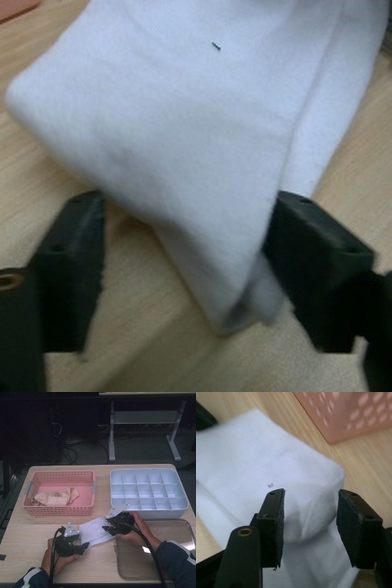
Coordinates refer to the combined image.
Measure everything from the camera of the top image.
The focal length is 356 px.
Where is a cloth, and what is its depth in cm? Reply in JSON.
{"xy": [177, 123], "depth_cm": 9.0}
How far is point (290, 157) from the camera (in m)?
0.105
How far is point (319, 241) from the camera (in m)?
0.070
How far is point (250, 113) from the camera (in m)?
0.099
